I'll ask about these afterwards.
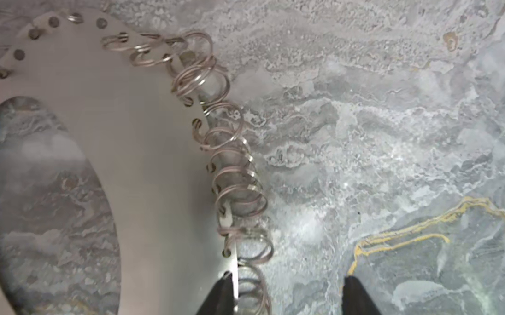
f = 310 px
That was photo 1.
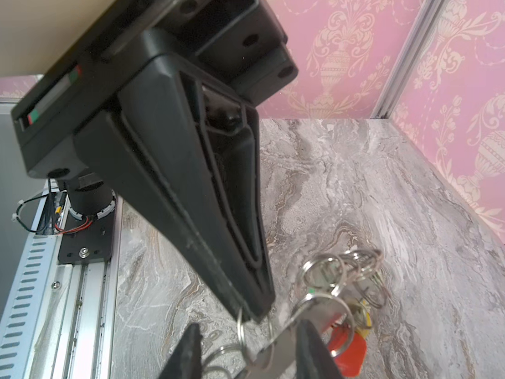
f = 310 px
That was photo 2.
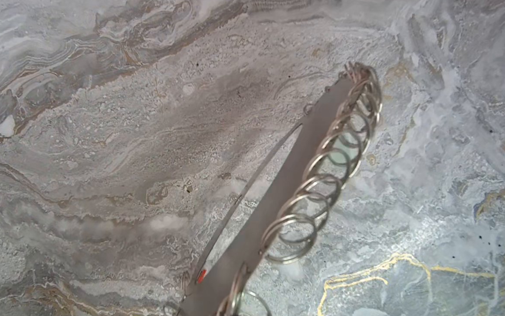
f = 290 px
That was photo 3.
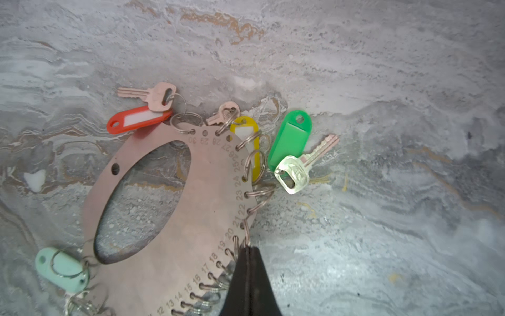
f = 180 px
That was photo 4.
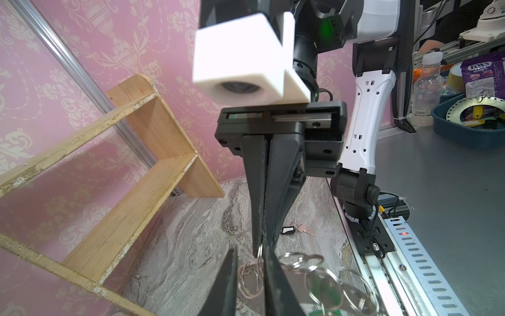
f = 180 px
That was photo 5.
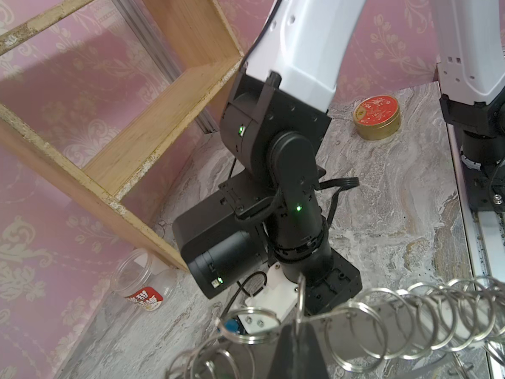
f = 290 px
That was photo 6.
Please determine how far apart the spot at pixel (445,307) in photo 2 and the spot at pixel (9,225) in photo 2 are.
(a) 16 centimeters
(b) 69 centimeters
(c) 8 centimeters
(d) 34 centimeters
(b)
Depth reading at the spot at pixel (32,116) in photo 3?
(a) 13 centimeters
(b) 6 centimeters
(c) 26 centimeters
(c)
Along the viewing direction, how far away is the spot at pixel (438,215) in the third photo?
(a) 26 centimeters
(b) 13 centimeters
(a)
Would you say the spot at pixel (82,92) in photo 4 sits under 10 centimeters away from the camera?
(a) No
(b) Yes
(a)
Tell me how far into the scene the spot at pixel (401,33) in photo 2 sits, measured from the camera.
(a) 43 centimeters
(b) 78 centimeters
(b)
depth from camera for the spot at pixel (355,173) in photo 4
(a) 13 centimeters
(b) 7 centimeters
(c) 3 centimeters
(a)
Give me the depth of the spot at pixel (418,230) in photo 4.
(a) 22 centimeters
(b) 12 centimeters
(b)
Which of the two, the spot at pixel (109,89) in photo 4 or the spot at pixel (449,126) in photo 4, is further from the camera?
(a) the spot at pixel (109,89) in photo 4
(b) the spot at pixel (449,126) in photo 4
(a)
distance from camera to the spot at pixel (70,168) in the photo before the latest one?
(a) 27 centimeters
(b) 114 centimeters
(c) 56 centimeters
(c)
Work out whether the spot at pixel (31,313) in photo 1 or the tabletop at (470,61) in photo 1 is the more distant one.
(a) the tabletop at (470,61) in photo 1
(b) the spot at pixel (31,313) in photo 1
(b)
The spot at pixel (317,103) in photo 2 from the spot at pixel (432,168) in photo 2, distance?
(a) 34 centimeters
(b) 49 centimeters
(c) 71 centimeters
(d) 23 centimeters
(a)
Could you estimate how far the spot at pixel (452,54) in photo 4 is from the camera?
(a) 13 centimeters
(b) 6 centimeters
(a)
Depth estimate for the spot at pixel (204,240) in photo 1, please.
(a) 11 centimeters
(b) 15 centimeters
(b)
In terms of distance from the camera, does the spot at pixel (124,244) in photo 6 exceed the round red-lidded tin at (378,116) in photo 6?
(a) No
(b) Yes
(b)
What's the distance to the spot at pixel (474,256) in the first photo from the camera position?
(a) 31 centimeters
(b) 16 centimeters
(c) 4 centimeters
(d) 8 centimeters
(b)
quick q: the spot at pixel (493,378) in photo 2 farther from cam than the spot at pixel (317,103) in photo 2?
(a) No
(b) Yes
(a)
